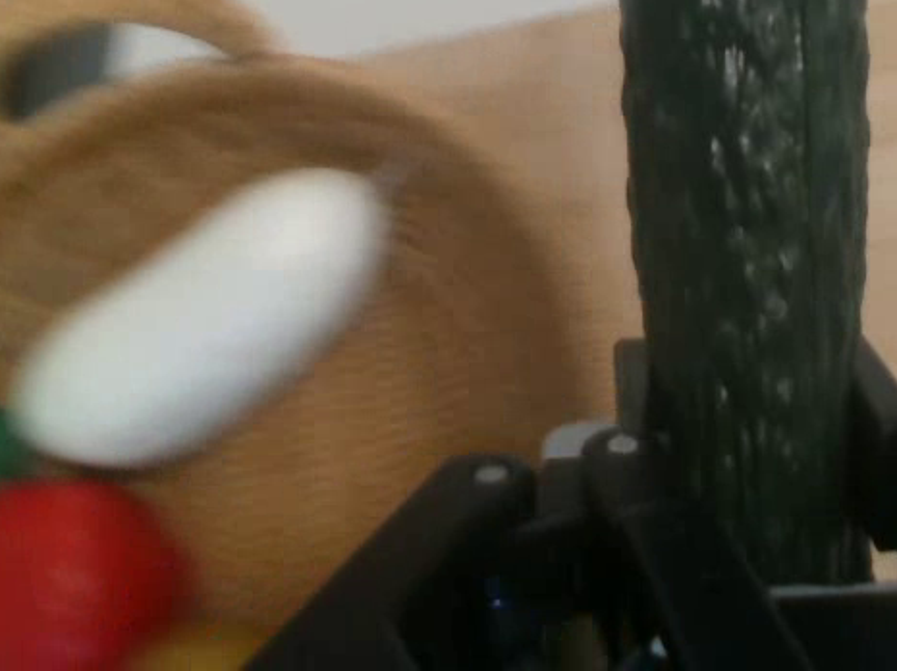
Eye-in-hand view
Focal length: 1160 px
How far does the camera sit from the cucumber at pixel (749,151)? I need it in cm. about 14.2 cm
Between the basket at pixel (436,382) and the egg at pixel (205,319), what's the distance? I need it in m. about 0.079 m
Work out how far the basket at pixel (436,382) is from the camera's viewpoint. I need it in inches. about 15.5 in
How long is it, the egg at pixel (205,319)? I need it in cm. about 13.3 cm
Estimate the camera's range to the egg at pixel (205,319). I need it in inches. about 14.5 in
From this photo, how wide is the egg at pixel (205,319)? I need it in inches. about 2.3 in
